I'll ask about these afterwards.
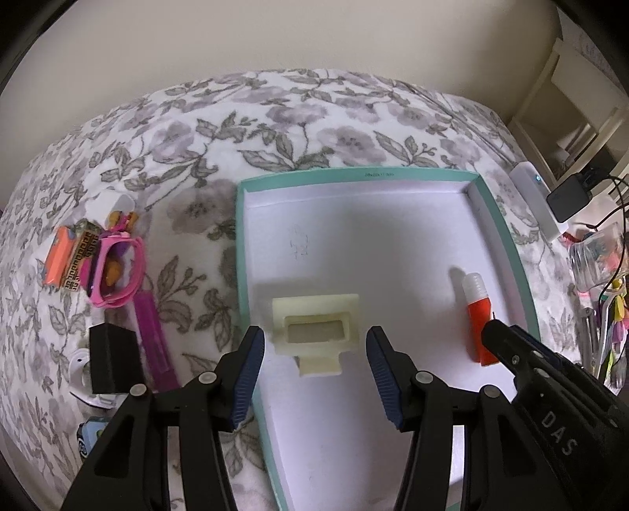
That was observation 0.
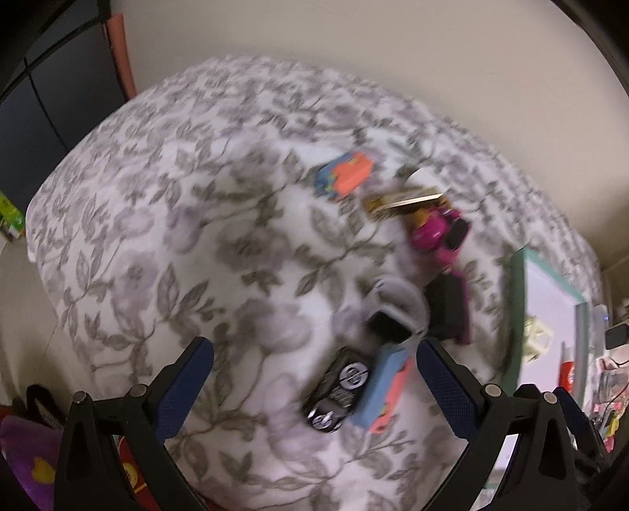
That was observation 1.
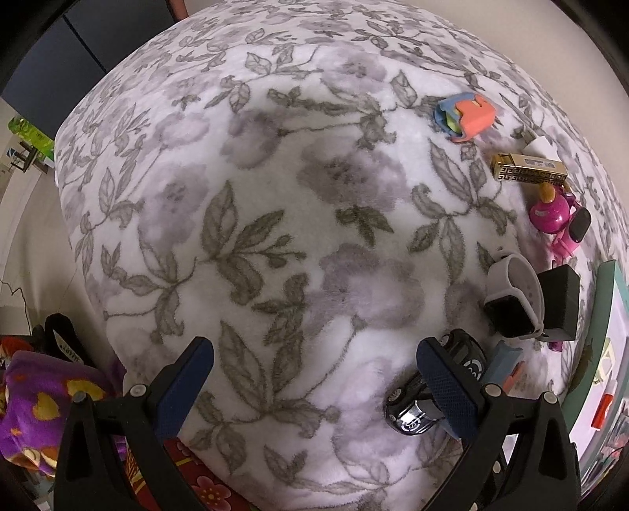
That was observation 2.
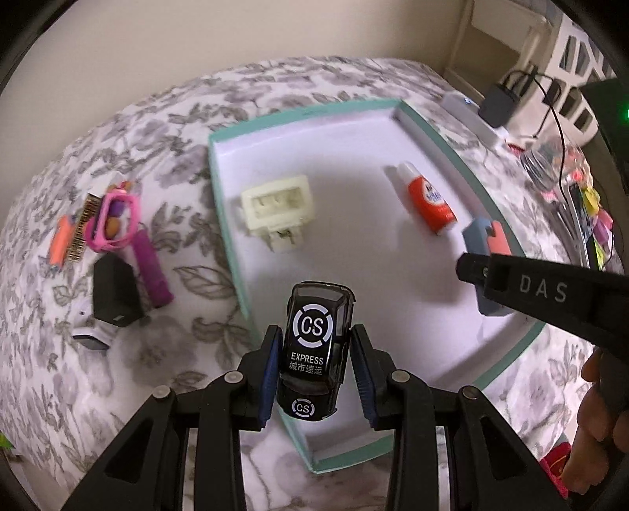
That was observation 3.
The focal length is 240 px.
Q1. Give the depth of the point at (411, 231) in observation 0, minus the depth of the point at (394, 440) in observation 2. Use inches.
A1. 2.8

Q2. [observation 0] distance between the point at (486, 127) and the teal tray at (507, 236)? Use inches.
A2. 10.8

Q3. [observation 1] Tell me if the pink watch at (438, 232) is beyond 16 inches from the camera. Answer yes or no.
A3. no

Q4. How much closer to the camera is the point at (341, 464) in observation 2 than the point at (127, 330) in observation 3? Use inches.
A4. 1.6

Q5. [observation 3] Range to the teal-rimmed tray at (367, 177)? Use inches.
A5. 8.3

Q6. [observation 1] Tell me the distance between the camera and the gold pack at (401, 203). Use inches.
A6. 8.9

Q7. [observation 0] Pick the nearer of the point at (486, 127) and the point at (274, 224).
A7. point at (274, 224)

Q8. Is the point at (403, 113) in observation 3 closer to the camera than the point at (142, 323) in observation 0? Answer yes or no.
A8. no

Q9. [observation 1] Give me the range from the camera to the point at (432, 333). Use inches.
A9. 7.4

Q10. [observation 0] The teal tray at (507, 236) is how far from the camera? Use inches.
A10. 6.4

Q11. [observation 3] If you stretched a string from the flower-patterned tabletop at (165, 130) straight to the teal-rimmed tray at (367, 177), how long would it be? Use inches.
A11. 11.1

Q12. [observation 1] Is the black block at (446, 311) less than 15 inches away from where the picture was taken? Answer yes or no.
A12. yes

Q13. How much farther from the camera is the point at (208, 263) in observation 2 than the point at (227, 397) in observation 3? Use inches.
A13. 3.1

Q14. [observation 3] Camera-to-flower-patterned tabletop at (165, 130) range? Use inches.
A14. 9.8

